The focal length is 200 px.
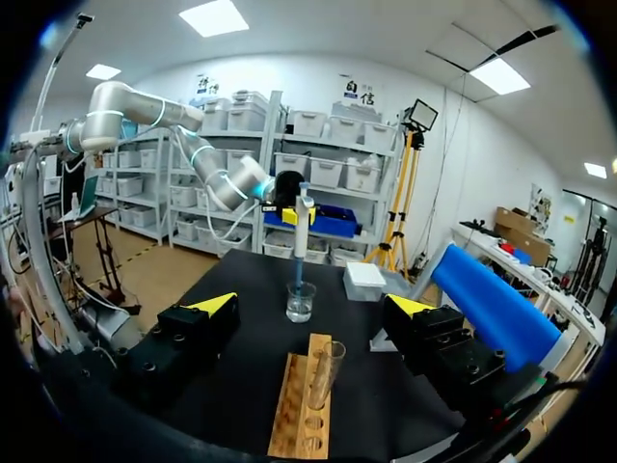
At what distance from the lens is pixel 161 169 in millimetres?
1906

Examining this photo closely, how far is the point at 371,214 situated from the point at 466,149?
169.5 cm

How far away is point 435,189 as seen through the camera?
2.219 m

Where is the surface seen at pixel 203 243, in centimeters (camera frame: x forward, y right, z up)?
(202.3, -120.6, -20.0)

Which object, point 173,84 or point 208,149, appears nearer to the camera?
point 208,149

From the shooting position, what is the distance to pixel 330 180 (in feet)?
5.616

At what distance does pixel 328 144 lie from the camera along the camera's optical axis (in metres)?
1.675

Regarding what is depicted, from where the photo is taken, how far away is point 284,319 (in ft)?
1.457

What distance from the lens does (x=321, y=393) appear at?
159mm

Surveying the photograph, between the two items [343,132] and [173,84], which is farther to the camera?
[173,84]

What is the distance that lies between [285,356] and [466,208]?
2.978 meters

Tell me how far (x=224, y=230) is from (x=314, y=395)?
7.088 ft

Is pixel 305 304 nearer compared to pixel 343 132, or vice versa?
pixel 305 304

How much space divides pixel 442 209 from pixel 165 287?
325.5 centimetres

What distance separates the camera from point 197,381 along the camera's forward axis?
0.745ft

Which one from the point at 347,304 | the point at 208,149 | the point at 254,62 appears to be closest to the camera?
the point at 347,304

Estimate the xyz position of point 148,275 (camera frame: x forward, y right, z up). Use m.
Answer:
(1.467, -1.602, -0.487)

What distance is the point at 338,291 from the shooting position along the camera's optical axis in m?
0.595

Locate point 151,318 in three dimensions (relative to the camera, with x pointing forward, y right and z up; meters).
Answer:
(1.024, -1.182, -0.685)

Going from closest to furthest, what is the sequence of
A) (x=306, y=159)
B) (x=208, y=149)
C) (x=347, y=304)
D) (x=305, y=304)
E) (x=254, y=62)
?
(x=305, y=304) < (x=347, y=304) < (x=208, y=149) < (x=306, y=159) < (x=254, y=62)

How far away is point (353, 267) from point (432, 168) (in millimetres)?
2224

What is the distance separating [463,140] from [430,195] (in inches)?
38.83

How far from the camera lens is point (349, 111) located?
6.760 feet
